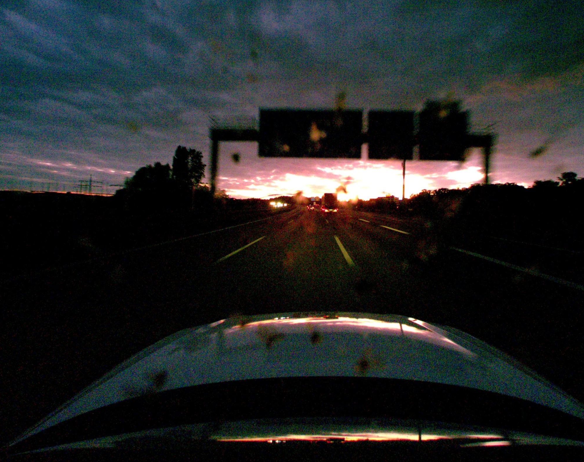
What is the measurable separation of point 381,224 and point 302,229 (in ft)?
24.1

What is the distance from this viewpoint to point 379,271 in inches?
255

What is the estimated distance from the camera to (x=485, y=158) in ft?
75.3

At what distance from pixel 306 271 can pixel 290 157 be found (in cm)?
1888

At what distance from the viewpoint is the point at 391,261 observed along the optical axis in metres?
7.63

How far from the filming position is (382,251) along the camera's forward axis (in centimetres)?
917

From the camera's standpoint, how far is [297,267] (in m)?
7.18

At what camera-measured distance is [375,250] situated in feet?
31.2

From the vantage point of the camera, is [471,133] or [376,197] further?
[376,197]

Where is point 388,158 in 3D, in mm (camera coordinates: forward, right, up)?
(23198, 8172, 6029)

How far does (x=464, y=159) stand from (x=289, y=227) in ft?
51.4

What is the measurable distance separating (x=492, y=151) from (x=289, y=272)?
2442cm

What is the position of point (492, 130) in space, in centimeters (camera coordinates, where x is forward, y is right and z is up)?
(2223, 1697, 833)

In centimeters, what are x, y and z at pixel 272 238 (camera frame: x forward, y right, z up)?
(1405, -96, -34)

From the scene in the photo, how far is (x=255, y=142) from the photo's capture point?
2434 cm

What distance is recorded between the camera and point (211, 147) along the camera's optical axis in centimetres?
2540

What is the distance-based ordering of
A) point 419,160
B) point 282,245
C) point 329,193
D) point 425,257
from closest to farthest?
point 425,257, point 282,245, point 419,160, point 329,193

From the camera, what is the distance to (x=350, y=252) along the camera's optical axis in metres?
9.20

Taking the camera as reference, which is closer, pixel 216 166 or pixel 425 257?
pixel 425 257

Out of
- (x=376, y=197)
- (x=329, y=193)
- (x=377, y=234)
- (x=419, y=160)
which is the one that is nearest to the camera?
(x=377, y=234)

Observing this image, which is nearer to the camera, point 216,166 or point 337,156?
point 337,156

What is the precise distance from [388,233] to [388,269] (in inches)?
350

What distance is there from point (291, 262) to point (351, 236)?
6.54 meters
